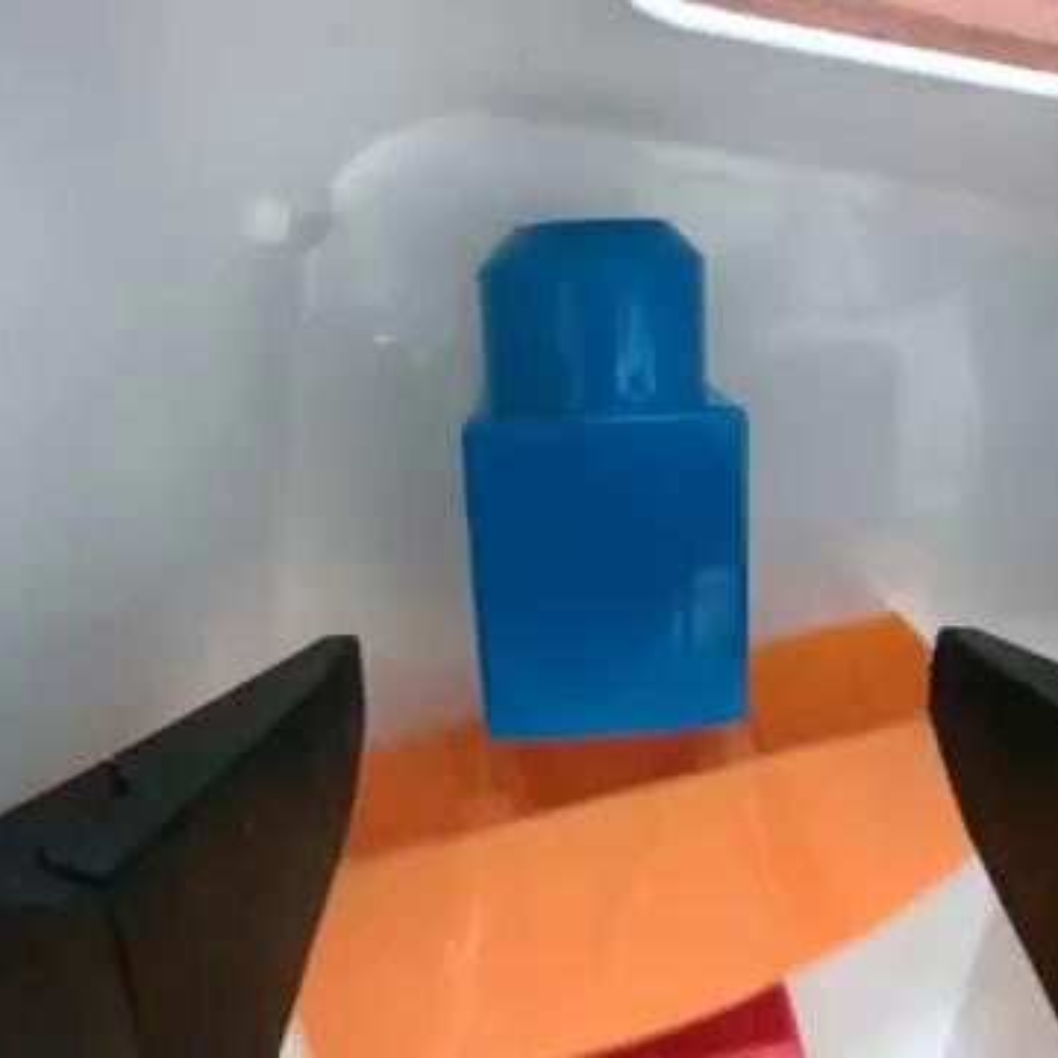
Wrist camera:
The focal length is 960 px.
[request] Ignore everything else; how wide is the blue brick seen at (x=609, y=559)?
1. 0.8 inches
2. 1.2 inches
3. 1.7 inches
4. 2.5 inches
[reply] 2
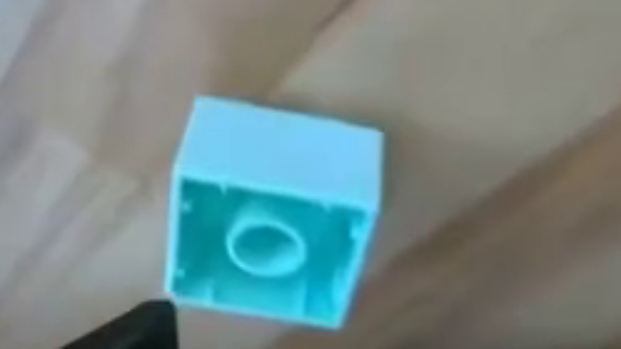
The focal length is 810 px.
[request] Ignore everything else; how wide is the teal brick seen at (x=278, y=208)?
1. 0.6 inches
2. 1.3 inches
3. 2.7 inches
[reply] 2
